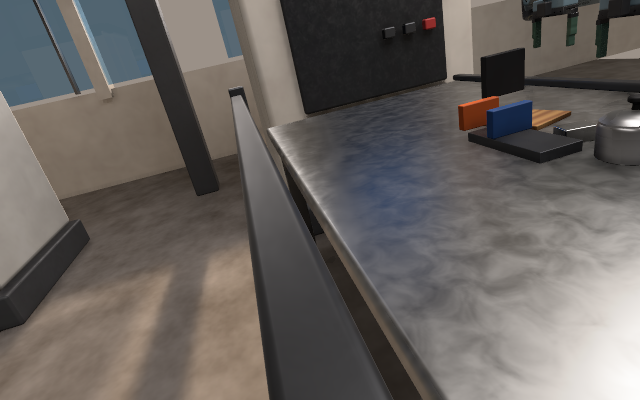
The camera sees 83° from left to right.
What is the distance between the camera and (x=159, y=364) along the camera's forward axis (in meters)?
1.670

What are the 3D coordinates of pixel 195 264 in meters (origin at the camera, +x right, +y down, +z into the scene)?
(-0.844, 0.437, 2.468)

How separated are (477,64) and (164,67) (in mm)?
4593

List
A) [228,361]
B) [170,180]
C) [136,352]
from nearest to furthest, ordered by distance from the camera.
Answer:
[228,361] < [136,352] < [170,180]

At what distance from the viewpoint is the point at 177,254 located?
266.3cm

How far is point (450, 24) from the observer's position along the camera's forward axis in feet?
7.388

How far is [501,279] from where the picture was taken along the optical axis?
1.604ft

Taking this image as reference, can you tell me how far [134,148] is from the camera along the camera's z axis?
489.3 centimetres

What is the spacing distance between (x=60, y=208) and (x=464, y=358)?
3.530 m

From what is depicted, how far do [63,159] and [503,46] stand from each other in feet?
21.380

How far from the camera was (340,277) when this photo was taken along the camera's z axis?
1.994 metres

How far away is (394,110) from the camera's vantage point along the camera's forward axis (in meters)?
1.622

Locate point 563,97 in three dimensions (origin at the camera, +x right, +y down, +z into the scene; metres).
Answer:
(0.834, -0.351, 1.247)

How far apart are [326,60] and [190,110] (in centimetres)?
187.2

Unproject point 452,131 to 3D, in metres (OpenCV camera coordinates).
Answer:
(0.419, -0.217, 1.151)

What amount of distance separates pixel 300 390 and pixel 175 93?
366.0 cm

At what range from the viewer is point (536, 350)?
1.248 feet

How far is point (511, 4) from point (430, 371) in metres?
6.544

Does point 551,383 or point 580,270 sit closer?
point 551,383

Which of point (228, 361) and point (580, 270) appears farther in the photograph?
point (228, 361)

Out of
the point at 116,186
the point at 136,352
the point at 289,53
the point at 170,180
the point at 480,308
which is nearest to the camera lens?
the point at 480,308

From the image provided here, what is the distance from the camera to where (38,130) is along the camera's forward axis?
4.561 m

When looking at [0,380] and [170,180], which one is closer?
[0,380]
